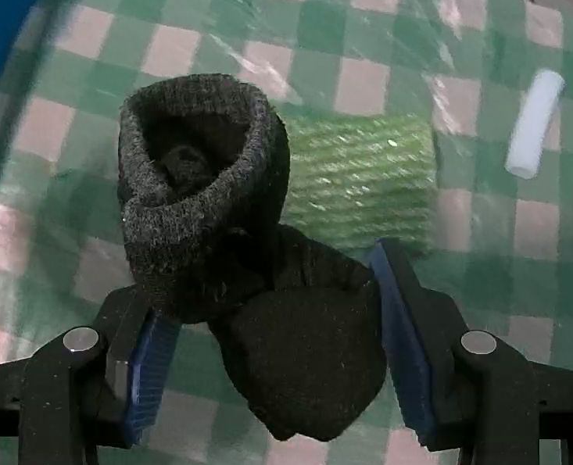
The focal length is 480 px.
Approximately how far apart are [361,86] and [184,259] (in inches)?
8.73

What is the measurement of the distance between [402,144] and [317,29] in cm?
9.0

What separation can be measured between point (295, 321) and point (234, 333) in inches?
0.52

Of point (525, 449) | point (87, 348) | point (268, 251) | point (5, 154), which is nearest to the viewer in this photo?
point (525, 449)

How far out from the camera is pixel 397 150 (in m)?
0.257

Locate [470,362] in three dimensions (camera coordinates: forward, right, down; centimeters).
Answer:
(7.7, 3.1, 2.3)

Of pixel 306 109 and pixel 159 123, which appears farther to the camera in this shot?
pixel 306 109

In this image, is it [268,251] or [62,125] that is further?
[62,125]

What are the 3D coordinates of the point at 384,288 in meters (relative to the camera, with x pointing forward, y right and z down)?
(0.108, 0.022, 0.013)

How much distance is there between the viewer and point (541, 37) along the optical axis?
261mm

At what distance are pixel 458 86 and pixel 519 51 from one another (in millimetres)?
50

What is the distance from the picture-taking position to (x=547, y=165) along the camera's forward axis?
0.866 ft

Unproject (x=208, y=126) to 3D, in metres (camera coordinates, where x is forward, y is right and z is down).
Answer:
(0.097, -0.016, -0.022)

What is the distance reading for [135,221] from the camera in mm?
77

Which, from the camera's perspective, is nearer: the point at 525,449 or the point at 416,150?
the point at 525,449

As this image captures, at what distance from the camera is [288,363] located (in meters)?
0.102

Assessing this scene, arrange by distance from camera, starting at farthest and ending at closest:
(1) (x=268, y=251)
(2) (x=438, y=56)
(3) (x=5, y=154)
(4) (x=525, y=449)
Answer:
(2) (x=438, y=56)
(3) (x=5, y=154)
(1) (x=268, y=251)
(4) (x=525, y=449)

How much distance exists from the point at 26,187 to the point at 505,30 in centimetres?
30.6

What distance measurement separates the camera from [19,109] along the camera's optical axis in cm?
25.4

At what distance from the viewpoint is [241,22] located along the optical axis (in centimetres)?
27.6

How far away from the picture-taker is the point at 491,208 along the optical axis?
263 millimetres

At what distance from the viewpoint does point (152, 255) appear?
0.255ft

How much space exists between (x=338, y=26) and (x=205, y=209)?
233mm
